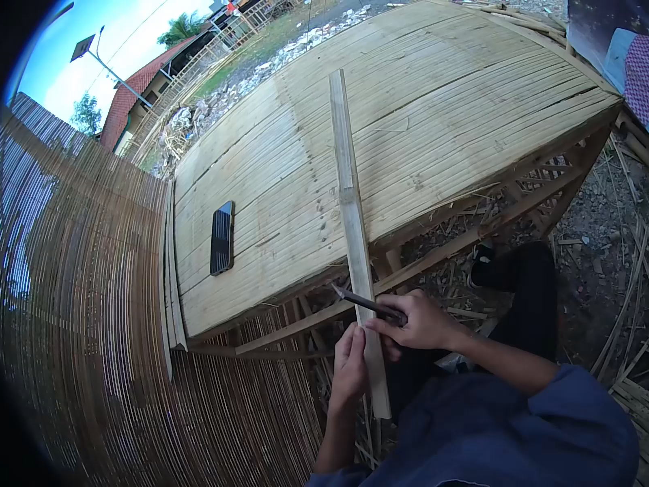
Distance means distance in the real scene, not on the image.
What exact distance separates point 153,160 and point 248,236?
22.963ft

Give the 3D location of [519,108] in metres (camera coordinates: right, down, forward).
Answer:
(0.299, -0.220, 0.259)

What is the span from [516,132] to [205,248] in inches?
26.94

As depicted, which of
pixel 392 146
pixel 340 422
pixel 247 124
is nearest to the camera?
pixel 340 422

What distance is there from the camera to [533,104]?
9.67 inches

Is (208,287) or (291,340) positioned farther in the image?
(291,340)

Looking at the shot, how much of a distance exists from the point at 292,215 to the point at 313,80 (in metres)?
0.430

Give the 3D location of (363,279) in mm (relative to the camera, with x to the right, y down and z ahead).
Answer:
(53, 50, 339)

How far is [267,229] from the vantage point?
0.475 metres

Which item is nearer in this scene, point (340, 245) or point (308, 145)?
point (340, 245)

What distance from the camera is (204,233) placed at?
607 millimetres

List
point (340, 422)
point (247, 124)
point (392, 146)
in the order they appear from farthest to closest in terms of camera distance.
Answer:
1. point (247, 124)
2. point (392, 146)
3. point (340, 422)

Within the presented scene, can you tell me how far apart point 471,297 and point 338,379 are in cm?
89.3

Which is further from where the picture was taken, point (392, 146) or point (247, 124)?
point (247, 124)

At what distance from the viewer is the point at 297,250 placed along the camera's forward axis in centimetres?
41.0

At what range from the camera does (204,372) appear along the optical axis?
68.8 cm

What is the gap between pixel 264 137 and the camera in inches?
23.68

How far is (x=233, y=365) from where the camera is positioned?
0.781 m

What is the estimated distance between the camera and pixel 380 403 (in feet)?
1.083

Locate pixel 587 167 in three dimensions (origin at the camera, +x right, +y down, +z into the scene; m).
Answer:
(0.641, -0.196, 0.328)

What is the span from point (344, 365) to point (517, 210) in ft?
1.562

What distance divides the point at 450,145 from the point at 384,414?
0.437 meters

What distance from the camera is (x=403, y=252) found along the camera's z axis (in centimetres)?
120.2
